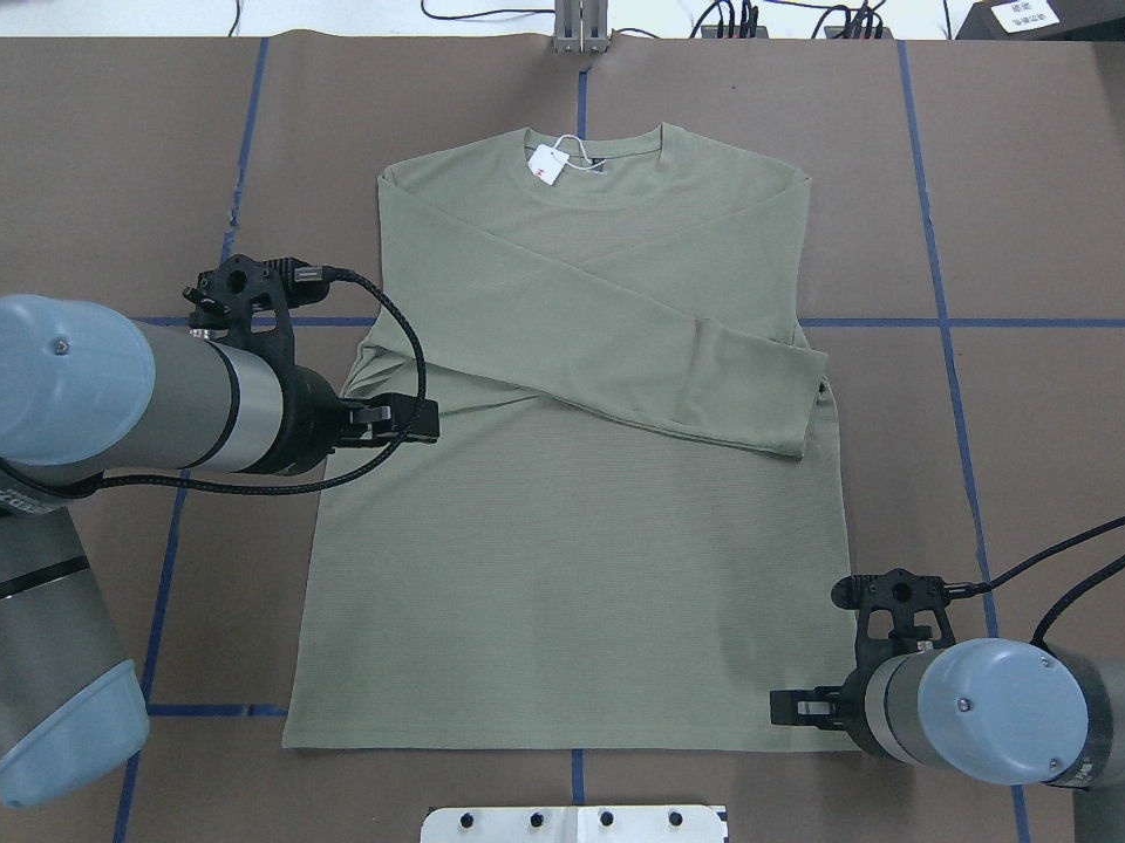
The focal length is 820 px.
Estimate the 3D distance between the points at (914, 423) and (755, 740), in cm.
36.4
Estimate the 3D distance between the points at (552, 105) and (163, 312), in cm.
50.8
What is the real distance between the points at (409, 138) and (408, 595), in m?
0.54
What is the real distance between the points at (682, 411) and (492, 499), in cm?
21.5
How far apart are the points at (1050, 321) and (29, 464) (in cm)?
93.0
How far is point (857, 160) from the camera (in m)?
0.98
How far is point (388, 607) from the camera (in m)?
0.79
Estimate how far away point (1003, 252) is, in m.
0.94
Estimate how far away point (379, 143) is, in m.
0.98
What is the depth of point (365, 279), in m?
0.91
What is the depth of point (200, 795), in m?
0.73
